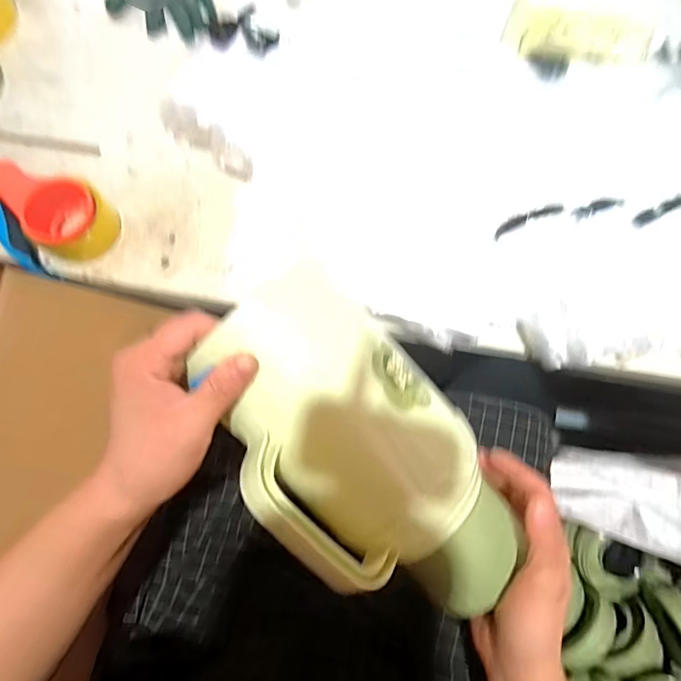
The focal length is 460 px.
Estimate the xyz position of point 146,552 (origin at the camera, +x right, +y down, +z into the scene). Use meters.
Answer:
(-0.188, 0.206, 0.457)

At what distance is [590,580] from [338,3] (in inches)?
38.16

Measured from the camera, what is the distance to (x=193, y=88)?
554mm

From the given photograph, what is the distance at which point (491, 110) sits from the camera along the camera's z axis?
0.585 meters

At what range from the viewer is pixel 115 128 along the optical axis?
1.994ft

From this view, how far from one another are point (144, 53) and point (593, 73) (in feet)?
1.958

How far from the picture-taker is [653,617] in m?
0.783

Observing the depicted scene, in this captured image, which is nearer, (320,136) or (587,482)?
(320,136)

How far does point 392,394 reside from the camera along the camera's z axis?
30.4 centimetres

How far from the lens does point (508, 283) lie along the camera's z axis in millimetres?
522

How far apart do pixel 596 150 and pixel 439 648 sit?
565 mm

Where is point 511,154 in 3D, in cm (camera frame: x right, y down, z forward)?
(21.2, -23.1, 56.7)

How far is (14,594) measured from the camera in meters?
0.295

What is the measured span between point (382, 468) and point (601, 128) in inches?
20.35

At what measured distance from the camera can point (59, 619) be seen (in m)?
0.307

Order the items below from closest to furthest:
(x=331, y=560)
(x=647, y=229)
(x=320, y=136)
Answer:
(x=331, y=560)
(x=647, y=229)
(x=320, y=136)

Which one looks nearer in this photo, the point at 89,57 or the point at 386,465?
the point at 386,465

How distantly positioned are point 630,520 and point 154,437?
2.083 ft

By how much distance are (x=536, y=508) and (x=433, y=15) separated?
0.628 metres

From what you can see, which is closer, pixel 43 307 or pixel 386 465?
pixel 386 465

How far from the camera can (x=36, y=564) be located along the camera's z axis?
29.6 cm

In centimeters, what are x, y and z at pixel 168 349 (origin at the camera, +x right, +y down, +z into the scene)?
(-10.0, 0.5, 26.9)

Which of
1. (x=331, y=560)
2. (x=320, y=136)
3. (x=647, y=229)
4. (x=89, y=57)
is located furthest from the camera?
(x=89, y=57)
